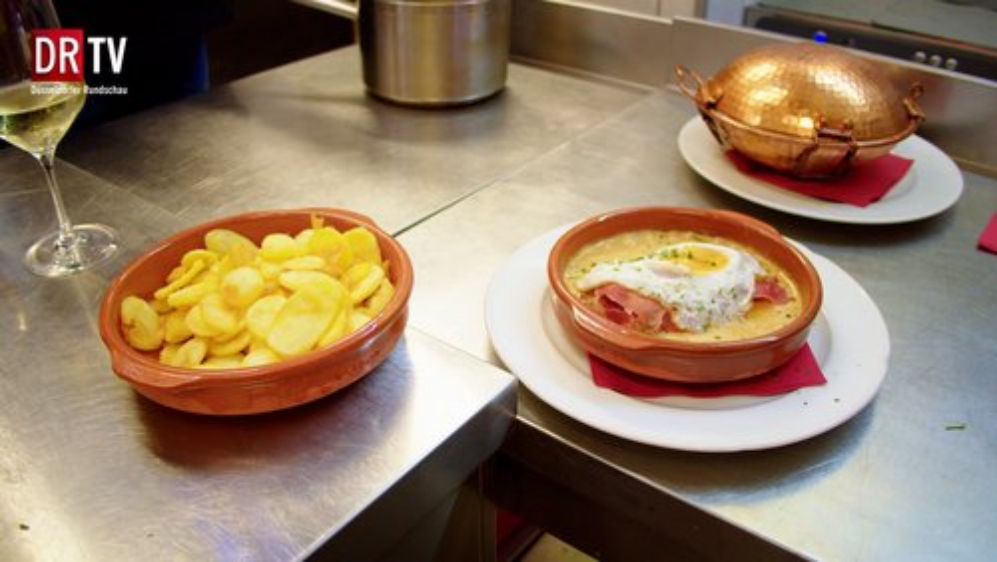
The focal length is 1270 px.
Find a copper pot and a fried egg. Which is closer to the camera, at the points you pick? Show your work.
Copper pot: at (804, 108), depth: about 120.5 cm
Fried egg: at (686, 281), depth: about 97.3 cm
Compare the depths: 97.3 < 120.5
Closer to the camera: fried egg
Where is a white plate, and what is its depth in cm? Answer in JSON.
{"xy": [688, 419], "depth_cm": 92.0}
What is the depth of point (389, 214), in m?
1.27
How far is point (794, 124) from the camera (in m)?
1.21
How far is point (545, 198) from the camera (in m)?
1.29
